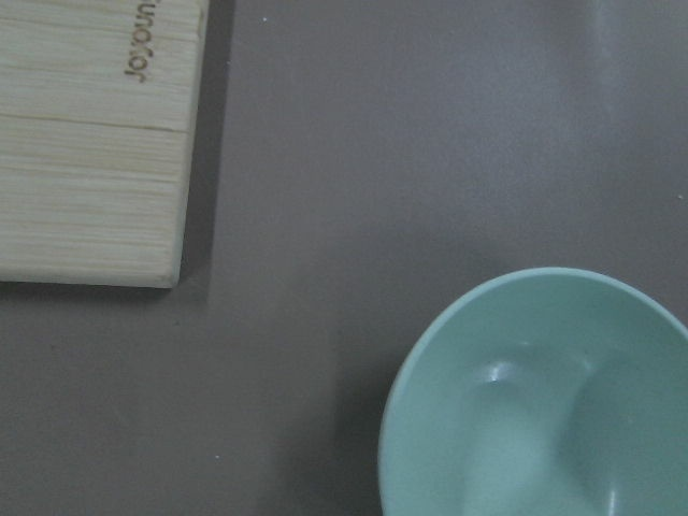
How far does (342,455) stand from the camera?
20.4 cm

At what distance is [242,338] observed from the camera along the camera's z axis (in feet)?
0.681

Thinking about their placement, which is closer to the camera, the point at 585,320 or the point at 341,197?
the point at 585,320

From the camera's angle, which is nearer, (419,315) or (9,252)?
(9,252)

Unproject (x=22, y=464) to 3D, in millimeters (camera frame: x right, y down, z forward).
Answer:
(-118, 75, 182)

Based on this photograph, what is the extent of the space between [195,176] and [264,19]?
0.296 feet

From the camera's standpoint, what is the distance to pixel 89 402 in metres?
0.191

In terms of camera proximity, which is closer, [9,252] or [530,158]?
[9,252]

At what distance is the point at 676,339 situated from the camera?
0.629ft

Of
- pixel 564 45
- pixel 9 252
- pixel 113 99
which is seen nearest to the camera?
pixel 9 252

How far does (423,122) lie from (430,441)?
0.150 m

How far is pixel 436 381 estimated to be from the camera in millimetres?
199

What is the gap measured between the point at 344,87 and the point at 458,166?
2.69 inches

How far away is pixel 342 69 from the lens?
248 mm

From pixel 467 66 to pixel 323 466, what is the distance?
20.8 cm

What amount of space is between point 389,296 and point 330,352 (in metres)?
0.037

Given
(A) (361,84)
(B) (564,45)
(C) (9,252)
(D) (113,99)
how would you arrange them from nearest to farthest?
(C) (9,252) → (D) (113,99) → (A) (361,84) → (B) (564,45)

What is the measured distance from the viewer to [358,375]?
0.698 feet

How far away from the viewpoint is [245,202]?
8.73 inches

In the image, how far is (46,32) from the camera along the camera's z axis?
0.681 feet

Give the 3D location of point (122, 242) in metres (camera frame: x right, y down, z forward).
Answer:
(-0.086, -0.007, 0.193)

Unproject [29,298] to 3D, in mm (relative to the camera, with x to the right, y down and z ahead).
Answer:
(-124, 15, 196)

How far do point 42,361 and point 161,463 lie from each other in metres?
0.060
